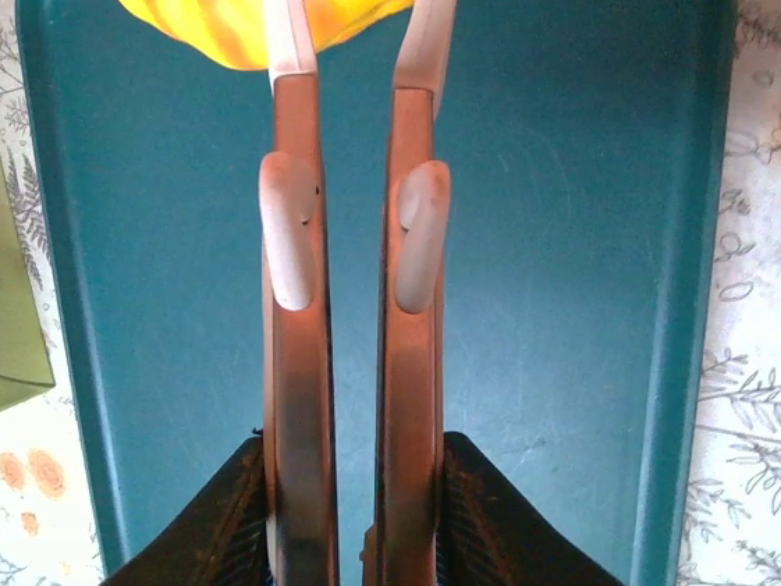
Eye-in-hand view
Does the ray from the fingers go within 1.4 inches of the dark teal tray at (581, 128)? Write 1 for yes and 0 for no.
0
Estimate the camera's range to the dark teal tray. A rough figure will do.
6 inches.
